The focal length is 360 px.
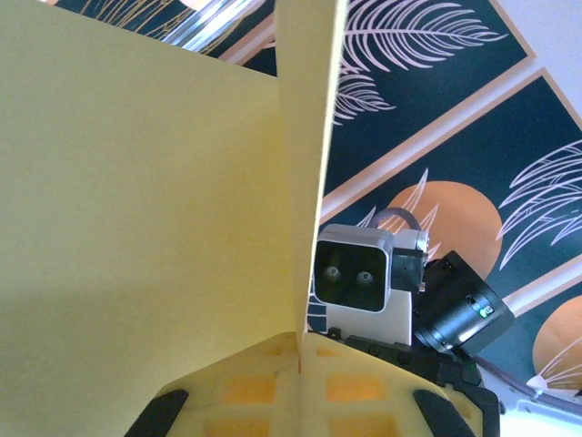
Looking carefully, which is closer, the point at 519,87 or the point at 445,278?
the point at 445,278

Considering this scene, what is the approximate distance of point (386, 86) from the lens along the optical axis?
65.8 cm

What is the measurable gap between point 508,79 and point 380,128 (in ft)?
0.741

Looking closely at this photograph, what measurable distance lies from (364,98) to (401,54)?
0.099 m

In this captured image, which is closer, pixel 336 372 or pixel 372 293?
pixel 336 372

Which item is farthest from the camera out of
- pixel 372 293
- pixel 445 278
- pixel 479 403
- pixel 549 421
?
pixel 549 421

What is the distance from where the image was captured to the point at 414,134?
65.6 cm

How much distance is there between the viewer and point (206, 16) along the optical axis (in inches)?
27.05

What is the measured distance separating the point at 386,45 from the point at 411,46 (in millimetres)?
43

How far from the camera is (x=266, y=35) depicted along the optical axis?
710 millimetres

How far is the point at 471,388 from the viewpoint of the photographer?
0.170 metres

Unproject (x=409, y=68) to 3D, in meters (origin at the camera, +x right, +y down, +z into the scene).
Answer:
(0.217, -0.274, 0.646)

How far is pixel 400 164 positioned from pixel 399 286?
0.505 m

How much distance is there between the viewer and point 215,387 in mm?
67

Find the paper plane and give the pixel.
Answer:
(155, 200)

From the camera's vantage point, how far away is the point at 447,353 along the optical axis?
10.17 inches

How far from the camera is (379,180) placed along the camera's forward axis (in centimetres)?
68.0

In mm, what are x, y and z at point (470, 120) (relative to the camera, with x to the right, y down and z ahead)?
(320, -177, 631)
